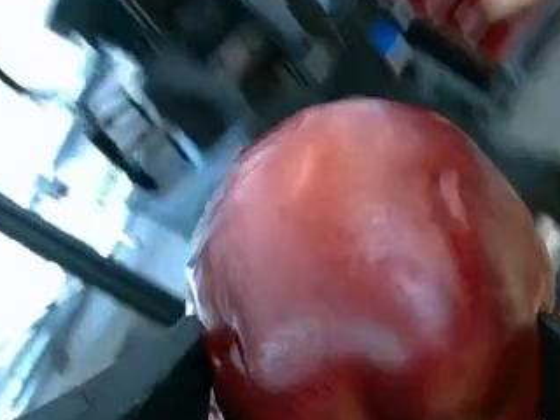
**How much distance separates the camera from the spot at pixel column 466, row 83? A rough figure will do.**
167 inches.

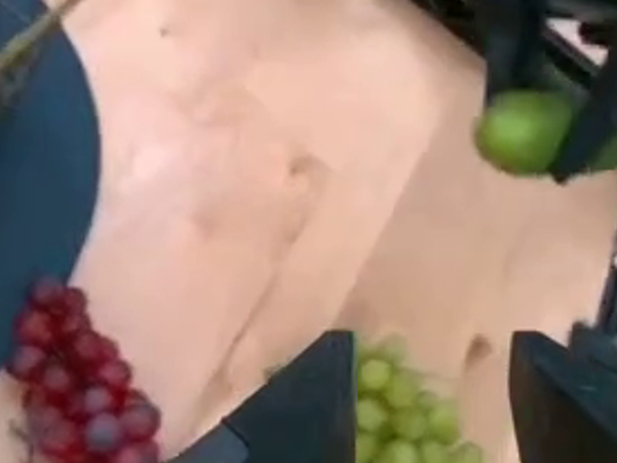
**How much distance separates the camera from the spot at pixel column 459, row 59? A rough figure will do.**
24 inches.

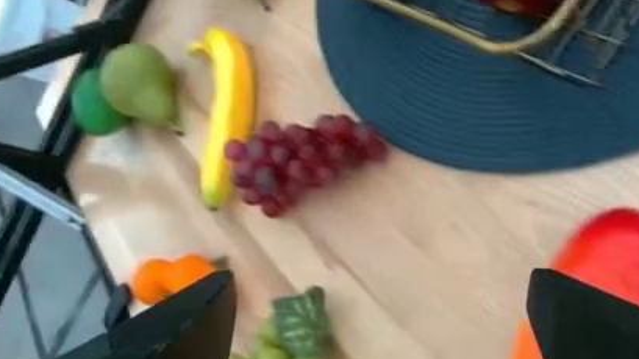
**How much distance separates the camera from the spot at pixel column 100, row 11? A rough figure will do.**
29 inches.

